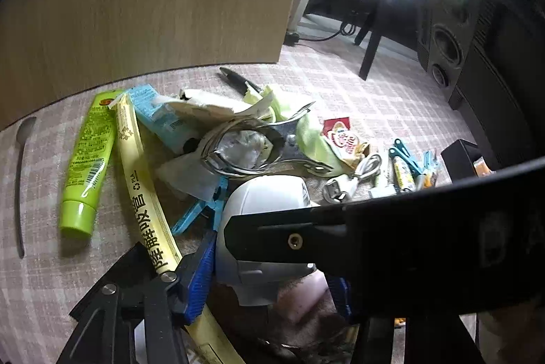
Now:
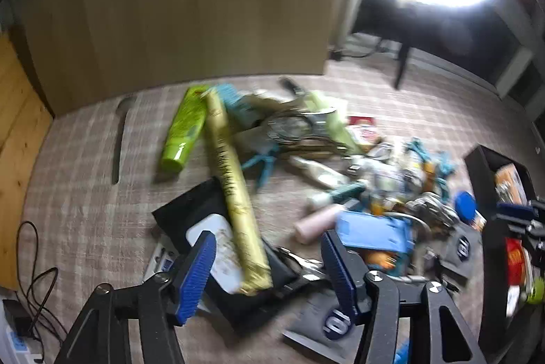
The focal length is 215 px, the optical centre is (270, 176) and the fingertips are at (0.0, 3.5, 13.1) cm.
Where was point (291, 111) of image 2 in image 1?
[246, 122]
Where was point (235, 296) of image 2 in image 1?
out of view
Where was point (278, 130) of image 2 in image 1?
[224, 155]
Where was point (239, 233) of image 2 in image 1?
[201, 345]
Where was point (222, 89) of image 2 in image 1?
[137, 94]
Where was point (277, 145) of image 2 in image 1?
[226, 179]
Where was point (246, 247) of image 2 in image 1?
[216, 361]
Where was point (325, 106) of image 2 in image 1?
[287, 107]
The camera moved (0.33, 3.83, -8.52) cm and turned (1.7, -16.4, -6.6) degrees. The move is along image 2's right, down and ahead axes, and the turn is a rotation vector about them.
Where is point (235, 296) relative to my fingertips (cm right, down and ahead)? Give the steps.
Same point in image 1: out of view, so can't triangulate
Depth: about 15.4 cm
Right of the camera: about -2.9 cm
Down from the camera: about 9.8 cm
Offset = (right, down, depth) - fingertips = (-2.9, 9.8, 15.4) - (0.0, 3.5, 13.1) = (-2.9, 6.3, 2.3) cm
Between the fingers? no
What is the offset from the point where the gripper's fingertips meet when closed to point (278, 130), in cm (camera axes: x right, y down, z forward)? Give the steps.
Same point in image 1: (224, 155)
Lens distortion: small
Corrected for the turn = (224, 155) rotated by (-1.7, 16.4, 6.6) degrees = (288, 160)
Disparity in y = 160 - 130 = 30 px
Pixels from centre = 160 - 176 = -16 px
Depth = (focal length * move down - pixels from centre * move ahead) / disparity = (215 * 3.83 - (-16) * (-8.52)) / 30 = (823.45 - 136.32) / 30 = 687.13 / 30 = 22.9 cm
Right of the camera = (x - centre x) * depth / focal length = (278 - 270) * 22.9 / 215 = 0.9 cm
Down from the camera = (y - centre y) * depth / focal length = (130 - 176) * 22.9 / 215 = -4.9 cm
Offset = (right, down, depth) - fingertips = (0.9, -4.9, 22.9) - (0.0, 3.5, 13.1) = (0.9, -8.4, 9.8) cm
Between the fingers? no
